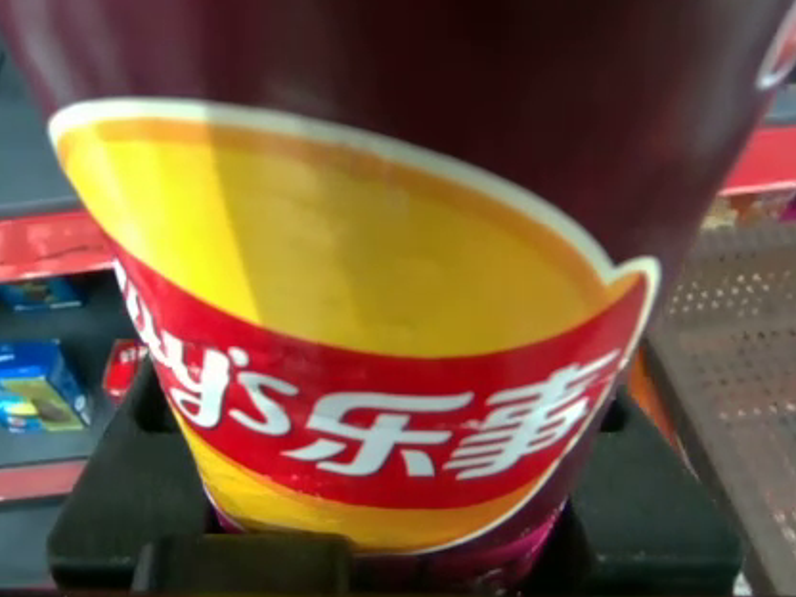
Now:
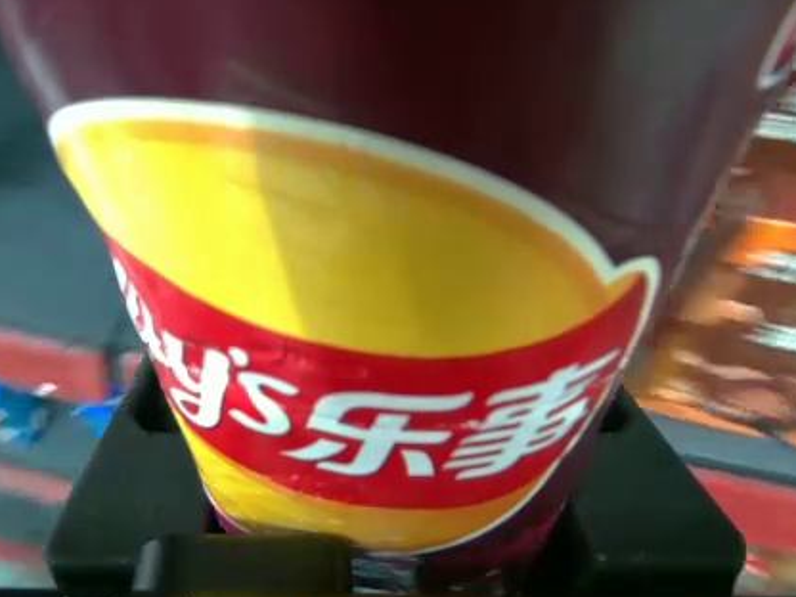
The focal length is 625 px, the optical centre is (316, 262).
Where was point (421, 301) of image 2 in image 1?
moved
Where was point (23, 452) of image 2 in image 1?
out of view
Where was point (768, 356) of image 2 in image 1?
hidden
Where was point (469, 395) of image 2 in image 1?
on the gripper
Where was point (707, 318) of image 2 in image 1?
out of view
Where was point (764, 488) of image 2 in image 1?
hidden
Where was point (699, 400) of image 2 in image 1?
hidden
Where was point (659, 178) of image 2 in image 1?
on the gripper
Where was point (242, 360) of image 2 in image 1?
on the gripper
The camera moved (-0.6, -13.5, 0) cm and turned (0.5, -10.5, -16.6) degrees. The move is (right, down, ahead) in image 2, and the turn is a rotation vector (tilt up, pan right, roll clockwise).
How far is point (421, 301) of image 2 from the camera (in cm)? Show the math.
Same point in image 1: it moved, so can't triangulate
Estimated depth ~ 4.9 cm
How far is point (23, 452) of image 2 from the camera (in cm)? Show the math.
Same point in image 1: out of view, so can't triangulate
Estimated depth ~ 83.4 cm
